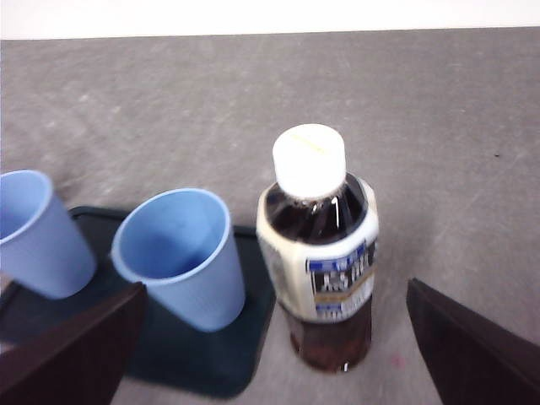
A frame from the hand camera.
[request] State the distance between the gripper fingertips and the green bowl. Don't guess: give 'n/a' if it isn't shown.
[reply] n/a
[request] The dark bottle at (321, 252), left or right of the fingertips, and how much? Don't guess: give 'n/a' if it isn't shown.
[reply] Right by 0.019 m
